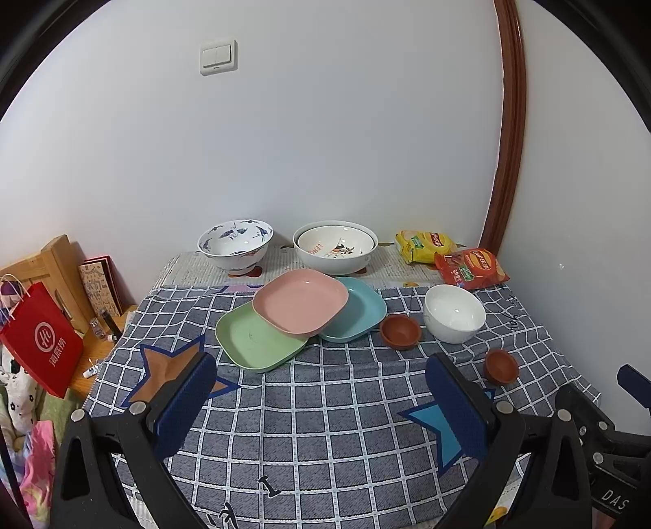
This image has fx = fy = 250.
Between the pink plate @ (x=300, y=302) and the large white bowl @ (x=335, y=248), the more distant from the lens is the large white bowl.
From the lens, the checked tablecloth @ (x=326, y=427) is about 11in away.
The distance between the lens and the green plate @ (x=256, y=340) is 16in.
